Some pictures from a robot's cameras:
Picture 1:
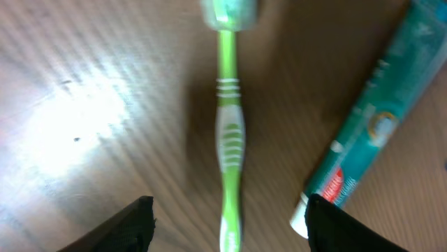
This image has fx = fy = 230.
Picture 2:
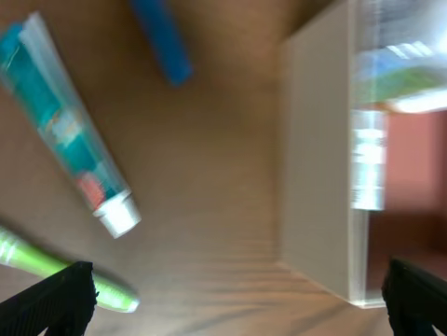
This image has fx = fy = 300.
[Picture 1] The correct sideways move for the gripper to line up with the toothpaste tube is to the right.
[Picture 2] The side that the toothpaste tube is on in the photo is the left.
